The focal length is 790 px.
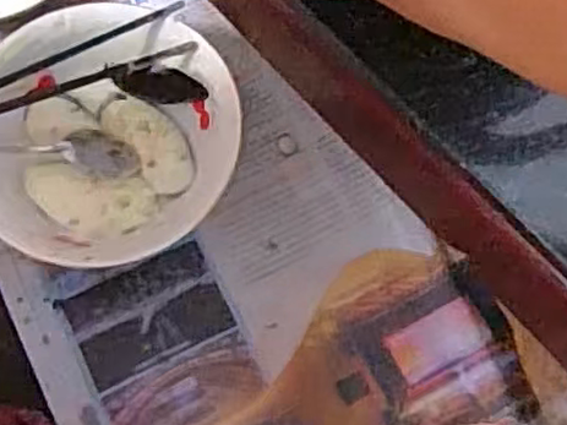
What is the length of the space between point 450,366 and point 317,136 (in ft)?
0.629

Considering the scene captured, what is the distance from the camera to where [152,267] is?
567mm

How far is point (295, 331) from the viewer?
554 mm

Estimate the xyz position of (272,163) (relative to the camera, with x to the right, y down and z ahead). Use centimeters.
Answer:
(-0.9, -3.7, 59.5)

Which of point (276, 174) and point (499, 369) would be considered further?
point (276, 174)

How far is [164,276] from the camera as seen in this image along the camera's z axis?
1.848 ft

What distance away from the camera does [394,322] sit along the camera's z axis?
0.551 m

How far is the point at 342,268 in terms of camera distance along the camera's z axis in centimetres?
56.6

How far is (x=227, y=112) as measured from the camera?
0.559 metres

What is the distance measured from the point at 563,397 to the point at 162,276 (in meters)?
0.286

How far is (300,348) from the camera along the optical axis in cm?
55.0

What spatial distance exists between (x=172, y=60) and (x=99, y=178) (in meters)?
0.098

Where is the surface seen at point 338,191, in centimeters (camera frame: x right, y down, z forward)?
(4.0, -1.5, 58.6)

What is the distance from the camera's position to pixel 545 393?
1.778ft

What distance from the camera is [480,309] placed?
54.9cm

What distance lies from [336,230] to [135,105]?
0.176m

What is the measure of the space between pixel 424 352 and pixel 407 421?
0.048 m

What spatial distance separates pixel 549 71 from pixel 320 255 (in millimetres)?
381

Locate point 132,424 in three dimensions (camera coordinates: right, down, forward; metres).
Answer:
(-0.101, 0.141, 0.526)
